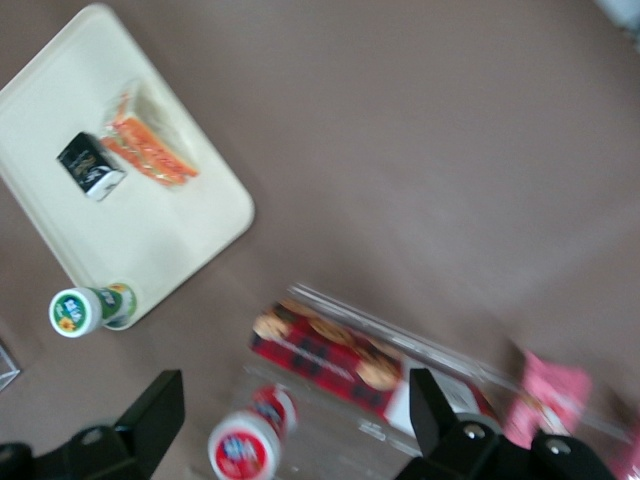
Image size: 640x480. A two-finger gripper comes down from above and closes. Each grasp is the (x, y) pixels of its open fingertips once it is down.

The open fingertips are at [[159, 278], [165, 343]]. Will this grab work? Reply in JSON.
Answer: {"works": false, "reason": "slips"}

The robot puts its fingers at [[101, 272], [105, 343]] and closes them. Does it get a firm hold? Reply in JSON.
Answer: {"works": true}

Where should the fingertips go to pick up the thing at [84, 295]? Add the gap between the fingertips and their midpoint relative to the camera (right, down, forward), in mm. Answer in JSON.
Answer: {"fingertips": [[92, 339], [103, 281]], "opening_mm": 72, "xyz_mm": [-273, 85, 462]}

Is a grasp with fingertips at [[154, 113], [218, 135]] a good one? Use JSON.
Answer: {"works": false, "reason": "finger_hits_object"}

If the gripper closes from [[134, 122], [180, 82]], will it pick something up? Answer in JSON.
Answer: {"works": false, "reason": "finger_hits_object"}

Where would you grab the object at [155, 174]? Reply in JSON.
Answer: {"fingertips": [[113, 160], [161, 126]]}

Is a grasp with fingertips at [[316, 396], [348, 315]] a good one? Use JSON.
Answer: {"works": true}

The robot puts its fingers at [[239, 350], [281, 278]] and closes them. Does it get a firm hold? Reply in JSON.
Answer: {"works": false, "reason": "slips"}

